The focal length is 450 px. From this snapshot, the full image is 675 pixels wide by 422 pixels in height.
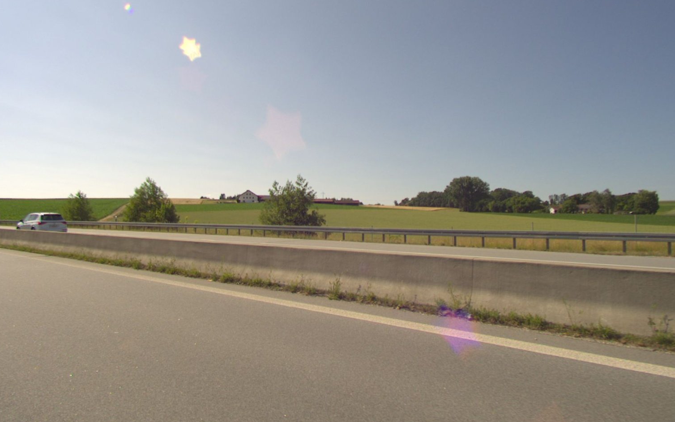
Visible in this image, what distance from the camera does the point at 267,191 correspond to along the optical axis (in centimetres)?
3581

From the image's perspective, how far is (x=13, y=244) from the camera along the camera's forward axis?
18.9 metres

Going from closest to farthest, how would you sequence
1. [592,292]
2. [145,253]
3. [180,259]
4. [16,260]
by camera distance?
[592,292], [180,259], [145,253], [16,260]

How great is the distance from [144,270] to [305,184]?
23.6m

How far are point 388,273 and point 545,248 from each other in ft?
52.5

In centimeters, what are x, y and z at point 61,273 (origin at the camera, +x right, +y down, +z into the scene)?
(-704, 155, 1099)

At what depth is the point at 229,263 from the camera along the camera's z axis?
985cm

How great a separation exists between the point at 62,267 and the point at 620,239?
19.2 m

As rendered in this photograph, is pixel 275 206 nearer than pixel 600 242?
No

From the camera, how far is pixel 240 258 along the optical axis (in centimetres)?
965

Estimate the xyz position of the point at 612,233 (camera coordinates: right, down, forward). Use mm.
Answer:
(10420, 835, 17659)

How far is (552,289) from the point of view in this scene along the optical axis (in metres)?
5.86

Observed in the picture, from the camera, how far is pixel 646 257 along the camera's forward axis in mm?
16354

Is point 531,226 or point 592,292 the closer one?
point 592,292

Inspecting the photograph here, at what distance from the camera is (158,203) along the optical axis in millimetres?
45837

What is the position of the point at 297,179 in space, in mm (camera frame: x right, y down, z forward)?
(-3109, -2355, 34220)

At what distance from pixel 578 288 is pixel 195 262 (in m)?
8.07

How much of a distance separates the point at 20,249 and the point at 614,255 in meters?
23.4

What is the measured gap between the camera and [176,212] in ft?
152

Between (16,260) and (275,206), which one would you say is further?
(275,206)

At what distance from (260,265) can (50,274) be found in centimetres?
587

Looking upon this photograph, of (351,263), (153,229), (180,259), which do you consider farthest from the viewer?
(153,229)

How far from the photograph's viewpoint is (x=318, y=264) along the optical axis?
8.26 m
